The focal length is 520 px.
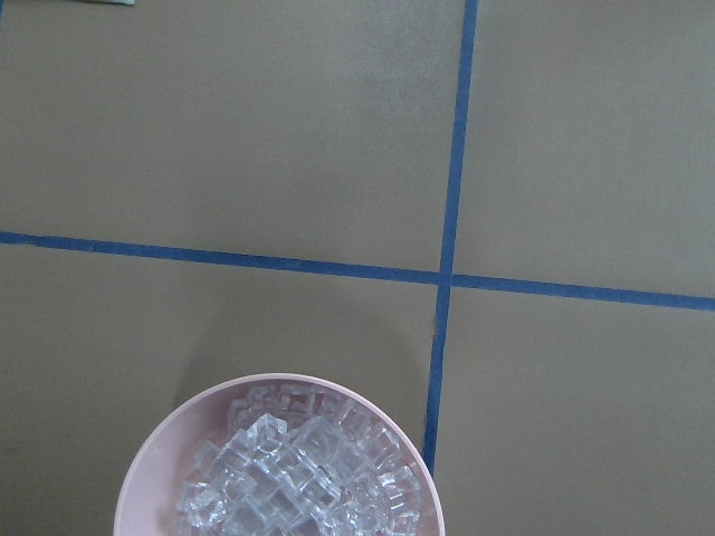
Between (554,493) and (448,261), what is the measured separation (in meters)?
0.196

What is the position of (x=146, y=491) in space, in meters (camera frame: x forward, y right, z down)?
(0.338, -0.139, 0.148)

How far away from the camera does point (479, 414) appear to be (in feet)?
1.324

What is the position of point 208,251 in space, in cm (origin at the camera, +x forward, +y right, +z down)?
(42.1, -12.3, -1.2)

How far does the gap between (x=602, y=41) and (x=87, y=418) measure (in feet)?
1.692

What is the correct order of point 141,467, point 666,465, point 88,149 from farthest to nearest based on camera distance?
point 88,149, point 666,465, point 141,467

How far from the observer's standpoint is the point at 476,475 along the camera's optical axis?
40.1 centimetres

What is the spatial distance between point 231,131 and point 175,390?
0.708 feet

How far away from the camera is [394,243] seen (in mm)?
414

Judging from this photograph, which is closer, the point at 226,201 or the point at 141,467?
the point at 141,467

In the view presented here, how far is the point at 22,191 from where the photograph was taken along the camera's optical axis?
1.414 ft

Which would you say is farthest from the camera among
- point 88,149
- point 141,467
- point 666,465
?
point 88,149

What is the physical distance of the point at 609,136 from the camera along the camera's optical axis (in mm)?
412

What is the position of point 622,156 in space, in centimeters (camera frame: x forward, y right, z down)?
(41.0, 21.0, -8.7)

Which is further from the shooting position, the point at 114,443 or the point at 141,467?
the point at 114,443

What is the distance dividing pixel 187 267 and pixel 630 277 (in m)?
0.353

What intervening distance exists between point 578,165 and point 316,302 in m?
0.235

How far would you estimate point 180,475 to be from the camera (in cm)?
36.8

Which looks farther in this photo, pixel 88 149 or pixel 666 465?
pixel 88 149

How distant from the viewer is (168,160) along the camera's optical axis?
427mm

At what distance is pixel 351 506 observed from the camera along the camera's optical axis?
0.345m

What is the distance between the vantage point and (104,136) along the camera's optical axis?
16.96 inches

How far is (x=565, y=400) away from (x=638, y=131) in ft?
0.725
